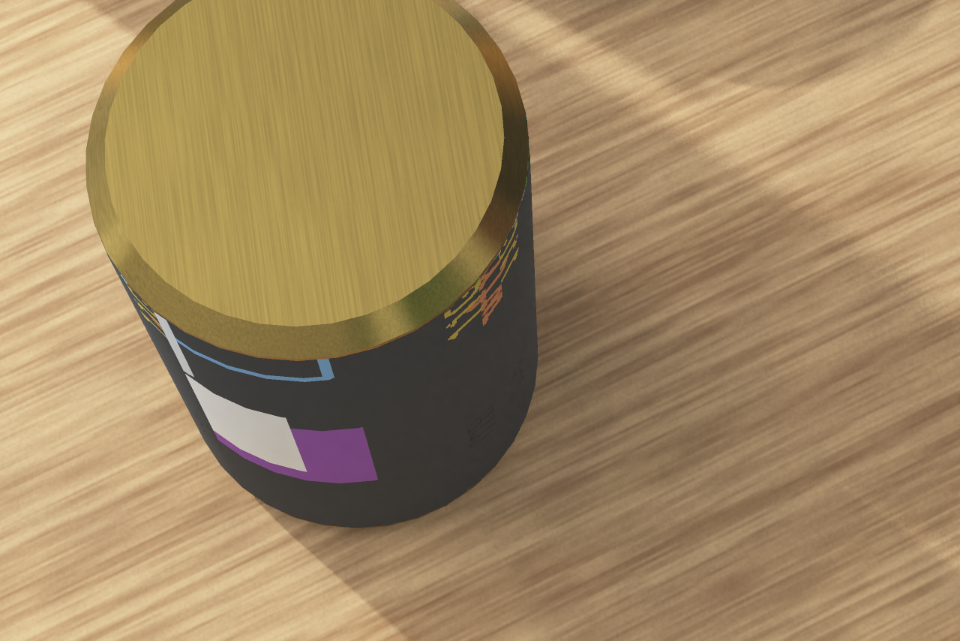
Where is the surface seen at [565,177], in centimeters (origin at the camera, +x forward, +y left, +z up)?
(46.8, -1.9, 3.1)

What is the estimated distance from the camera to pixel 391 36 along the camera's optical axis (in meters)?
0.36

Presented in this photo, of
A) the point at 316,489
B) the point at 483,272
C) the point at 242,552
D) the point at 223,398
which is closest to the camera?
the point at 483,272

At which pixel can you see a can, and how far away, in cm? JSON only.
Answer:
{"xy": [327, 243], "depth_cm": 34.5}

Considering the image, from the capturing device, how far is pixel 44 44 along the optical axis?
0.48 m

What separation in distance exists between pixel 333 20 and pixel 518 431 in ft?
0.38

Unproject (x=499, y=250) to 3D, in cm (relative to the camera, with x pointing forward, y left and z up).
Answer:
(34.8, -0.3, 1.1)

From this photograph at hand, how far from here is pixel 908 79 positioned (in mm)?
473

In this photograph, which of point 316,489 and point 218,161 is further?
point 316,489

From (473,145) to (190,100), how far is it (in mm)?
48

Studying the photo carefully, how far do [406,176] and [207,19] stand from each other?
0.148 ft

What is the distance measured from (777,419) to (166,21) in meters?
0.16

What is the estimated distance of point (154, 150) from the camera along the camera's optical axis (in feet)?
1.15

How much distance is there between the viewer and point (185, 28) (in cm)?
36.0

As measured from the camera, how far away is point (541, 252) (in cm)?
46.2

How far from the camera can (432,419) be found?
0.39 m

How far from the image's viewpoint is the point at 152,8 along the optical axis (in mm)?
487

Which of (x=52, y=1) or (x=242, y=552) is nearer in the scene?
(x=242, y=552)
